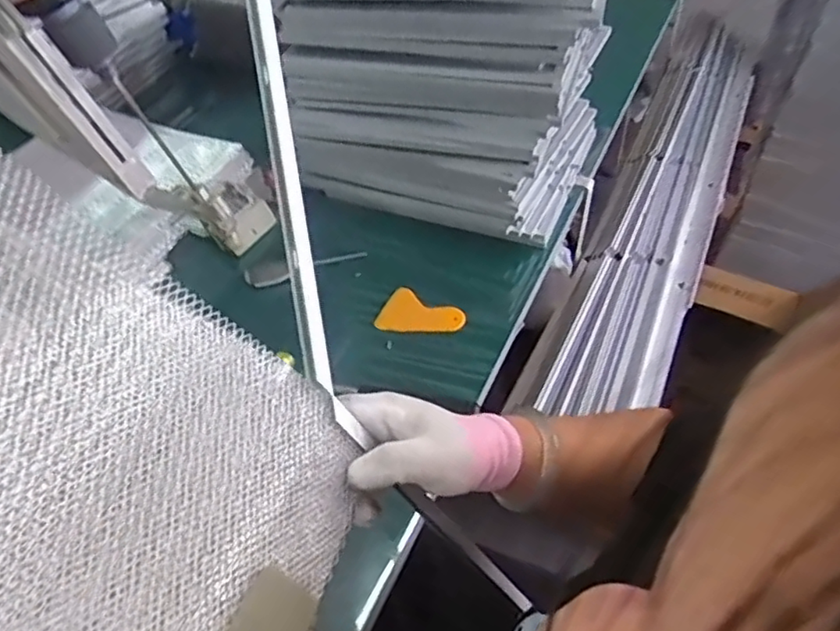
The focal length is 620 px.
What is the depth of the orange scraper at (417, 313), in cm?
76.7
